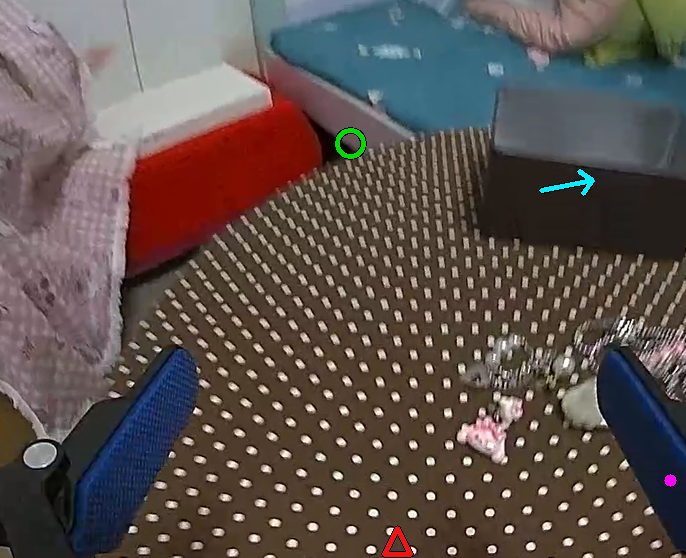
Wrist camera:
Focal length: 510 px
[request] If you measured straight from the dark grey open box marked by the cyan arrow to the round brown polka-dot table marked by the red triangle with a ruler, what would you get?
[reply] 0.216 meters
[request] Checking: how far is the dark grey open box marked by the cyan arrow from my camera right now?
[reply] 0.259 meters
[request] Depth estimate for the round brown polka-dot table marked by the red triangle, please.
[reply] 0.189 meters
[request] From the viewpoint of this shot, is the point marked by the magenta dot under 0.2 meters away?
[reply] yes
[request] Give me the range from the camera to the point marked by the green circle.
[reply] 1.212 meters
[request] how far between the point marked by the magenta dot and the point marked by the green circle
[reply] 1.201 meters
